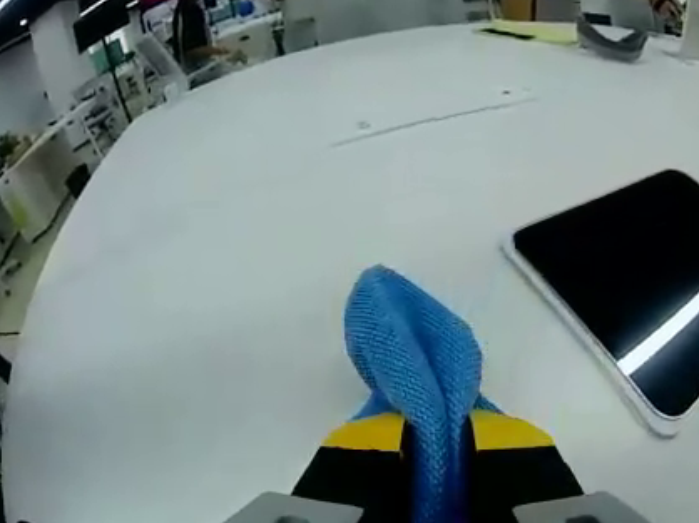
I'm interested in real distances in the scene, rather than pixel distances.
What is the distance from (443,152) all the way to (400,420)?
269 millimetres

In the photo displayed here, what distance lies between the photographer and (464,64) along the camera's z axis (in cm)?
50.3

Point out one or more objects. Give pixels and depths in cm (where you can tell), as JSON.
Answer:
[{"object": "blue cleaning cloth", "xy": [412, 366], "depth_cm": 11.2}, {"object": "flat rectangular mirror", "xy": [653, 289]}, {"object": "white table", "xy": [208, 266], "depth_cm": 27.1}]

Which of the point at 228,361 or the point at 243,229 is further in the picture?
the point at 243,229

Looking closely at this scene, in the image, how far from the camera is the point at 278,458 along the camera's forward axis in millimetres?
157

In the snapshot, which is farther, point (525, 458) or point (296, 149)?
point (296, 149)

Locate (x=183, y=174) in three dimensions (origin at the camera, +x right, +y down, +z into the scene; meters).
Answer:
(-0.218, -0.107, 0.409)

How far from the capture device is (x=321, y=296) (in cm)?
22.2

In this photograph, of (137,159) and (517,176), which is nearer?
(517,176)

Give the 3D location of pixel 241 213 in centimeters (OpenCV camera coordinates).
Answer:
(-10.0, -4.3, 31.1)

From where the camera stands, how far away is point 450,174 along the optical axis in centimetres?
28.2

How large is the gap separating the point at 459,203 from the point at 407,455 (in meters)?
0.207

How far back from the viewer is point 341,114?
1.375 feet

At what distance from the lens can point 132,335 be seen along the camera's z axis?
24.0 cm

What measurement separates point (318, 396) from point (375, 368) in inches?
2.84

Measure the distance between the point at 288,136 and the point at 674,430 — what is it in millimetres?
448

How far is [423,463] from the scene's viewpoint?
0.085 m

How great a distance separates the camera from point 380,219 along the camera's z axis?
260mm
